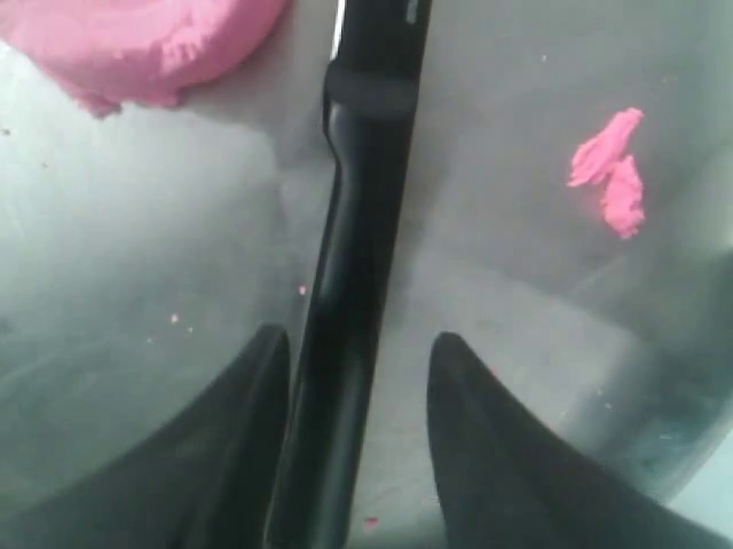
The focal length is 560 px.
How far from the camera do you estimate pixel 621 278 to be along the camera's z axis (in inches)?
5.57

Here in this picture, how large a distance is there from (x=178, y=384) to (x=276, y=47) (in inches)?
3.29

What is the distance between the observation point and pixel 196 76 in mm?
115

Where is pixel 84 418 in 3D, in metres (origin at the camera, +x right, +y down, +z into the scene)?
(-0.068, 0.041, 0.138)

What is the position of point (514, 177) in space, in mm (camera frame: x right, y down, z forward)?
(36, -17, 136)

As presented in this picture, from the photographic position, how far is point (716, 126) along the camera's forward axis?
0.451 feet

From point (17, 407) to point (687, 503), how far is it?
176mm

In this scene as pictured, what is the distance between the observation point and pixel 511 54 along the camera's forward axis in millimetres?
132

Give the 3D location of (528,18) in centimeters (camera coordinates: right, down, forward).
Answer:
(3.8, -5.3, 13.1)

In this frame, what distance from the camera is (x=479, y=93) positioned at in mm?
133

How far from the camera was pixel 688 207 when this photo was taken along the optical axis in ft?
0.46

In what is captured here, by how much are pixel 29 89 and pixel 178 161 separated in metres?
0.03

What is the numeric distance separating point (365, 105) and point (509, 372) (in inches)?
2.99

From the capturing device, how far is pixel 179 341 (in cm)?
13.7

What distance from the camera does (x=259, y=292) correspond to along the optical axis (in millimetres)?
136

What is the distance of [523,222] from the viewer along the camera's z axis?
0.14 meters

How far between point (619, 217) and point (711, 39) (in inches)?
1.83

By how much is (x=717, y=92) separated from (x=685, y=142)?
14 mm
